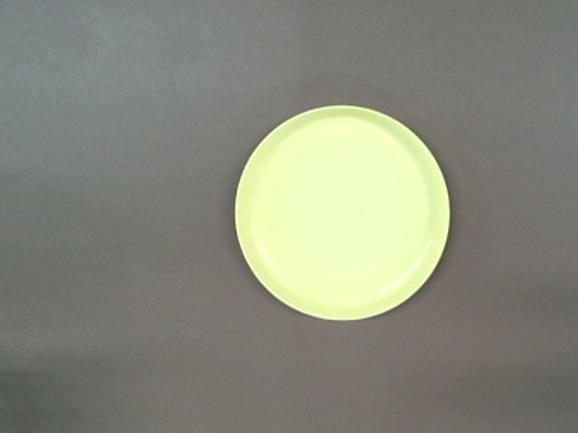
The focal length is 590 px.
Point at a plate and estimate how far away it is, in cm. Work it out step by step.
Pixel: (341, 211)
Edges: (234, 213), (450, 213)
Span in pixels = 450 - 234 = 216 px
Physical span ≈ 18.8 cm
Distance from the camera = focal length * physical span / span in pixels = 590 * 18.8 / 216 = 51.4 cm
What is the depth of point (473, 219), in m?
0.517
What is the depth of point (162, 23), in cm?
49.0
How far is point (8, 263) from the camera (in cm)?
54.6
